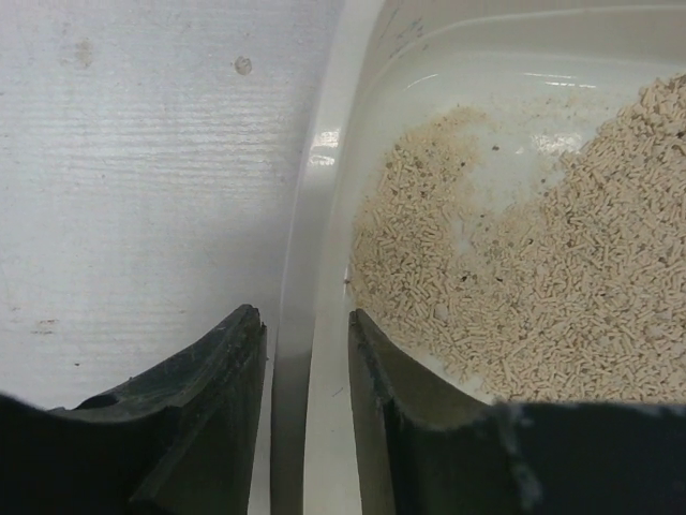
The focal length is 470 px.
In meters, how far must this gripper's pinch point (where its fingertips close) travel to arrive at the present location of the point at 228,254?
0.051

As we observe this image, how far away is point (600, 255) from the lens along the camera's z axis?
20.9 cm

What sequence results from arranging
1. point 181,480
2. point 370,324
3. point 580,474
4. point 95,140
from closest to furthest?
1. point 580,474
2. point 181,480
3. point 370,324
4. point 95,140

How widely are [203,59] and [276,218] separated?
6.6cm

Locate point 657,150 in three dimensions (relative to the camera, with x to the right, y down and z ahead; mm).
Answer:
(137, -46, 208)

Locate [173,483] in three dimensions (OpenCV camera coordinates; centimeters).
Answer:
(-2.5, 3.3, 6.5)

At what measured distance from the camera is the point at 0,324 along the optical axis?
0.551ft

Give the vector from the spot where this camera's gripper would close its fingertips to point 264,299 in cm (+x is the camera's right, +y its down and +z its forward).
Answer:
(-1.9, -0.2, 3.8)

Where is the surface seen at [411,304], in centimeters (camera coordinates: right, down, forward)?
(2.9, 2.0, 19.9)

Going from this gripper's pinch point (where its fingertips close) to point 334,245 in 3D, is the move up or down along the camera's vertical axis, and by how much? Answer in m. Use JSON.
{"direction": "up", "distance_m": 0.024}

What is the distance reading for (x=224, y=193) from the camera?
0.590 feet

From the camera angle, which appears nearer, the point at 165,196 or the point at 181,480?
the point at 181,480

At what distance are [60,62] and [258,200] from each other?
0.087 metres

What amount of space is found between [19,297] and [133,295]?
42mm

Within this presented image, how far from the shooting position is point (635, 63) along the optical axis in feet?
0.668

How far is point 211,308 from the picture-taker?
184 millimetres

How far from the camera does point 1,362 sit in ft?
0.556

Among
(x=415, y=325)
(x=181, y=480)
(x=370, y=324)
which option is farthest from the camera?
(x=415, y=325)

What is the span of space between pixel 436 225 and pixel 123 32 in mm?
142

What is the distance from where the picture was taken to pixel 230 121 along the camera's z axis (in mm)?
177

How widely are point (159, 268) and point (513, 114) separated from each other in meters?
0.159

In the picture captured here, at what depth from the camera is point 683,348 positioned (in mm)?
216

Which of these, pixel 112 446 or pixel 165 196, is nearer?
pixel 112 446

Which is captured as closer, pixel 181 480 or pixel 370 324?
pixel 181 480

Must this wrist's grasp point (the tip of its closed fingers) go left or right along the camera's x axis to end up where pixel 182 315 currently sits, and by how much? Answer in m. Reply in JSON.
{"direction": "left", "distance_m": 0.051}

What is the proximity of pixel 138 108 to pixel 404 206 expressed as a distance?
0.110 metres

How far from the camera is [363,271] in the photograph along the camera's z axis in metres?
0.195
